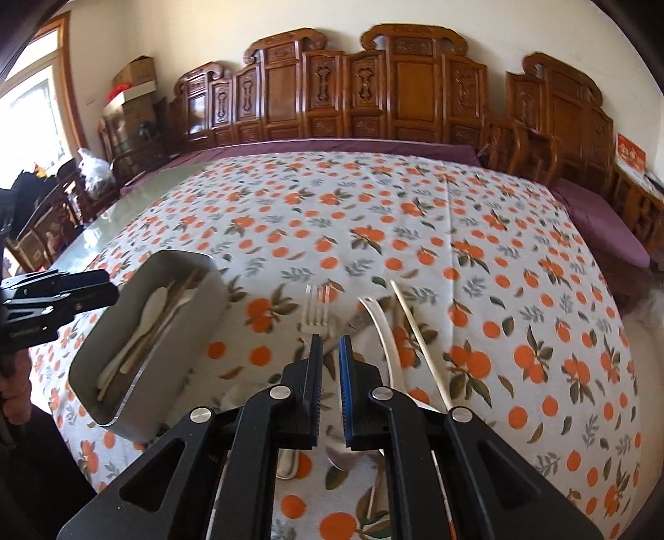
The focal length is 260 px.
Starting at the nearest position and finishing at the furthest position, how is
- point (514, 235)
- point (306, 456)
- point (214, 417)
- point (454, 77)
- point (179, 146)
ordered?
1. point (214, 417)
2. point (306, 456)
3. point (514, 235)
4. point (454, 77)
5. point (179, 146)

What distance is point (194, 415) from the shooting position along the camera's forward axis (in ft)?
0.205

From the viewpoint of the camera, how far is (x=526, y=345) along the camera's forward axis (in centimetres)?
19.6

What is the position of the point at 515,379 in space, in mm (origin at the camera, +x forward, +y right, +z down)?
(175, 168, 90)

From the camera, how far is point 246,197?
46.7cm

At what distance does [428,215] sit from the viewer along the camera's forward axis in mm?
364

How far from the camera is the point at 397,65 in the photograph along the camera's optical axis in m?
0.864

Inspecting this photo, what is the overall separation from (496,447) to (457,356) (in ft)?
0.562

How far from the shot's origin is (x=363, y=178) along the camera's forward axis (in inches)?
18.81

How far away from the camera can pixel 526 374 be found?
175 millimetres

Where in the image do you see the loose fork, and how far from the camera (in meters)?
(316,312), 0.254 meters

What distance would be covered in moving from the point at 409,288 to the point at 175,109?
84.18 inches

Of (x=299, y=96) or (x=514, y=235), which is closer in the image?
(x=514, y=235)

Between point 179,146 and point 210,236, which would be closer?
point 210,236

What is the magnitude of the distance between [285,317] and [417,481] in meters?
0.221

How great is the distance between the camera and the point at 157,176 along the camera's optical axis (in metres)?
0.771

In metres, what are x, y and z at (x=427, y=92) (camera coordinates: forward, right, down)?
(0.893, 0.451, -0.878)

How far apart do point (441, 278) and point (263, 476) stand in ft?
0.890
